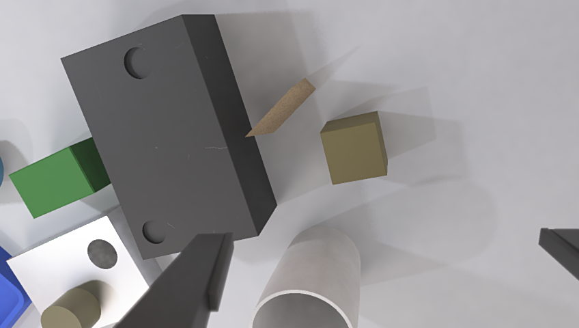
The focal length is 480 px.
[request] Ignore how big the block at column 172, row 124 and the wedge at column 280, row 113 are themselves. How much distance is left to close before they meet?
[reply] Approximately 0.012 m.
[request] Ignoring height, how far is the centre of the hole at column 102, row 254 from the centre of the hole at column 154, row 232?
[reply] Approximately 0.095 m.
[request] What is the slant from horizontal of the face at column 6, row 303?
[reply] Approximately 0 degrees.
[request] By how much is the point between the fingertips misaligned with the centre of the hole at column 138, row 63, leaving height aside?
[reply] Approximately 0.199 m.
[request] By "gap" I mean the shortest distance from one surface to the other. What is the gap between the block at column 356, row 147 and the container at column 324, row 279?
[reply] Approximately 0.057 m.
